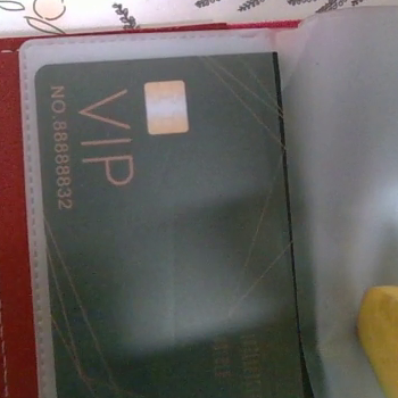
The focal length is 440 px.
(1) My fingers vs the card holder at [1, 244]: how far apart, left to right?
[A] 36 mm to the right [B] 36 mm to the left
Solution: [B]
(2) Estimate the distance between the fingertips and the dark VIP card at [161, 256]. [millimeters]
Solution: 12 mm
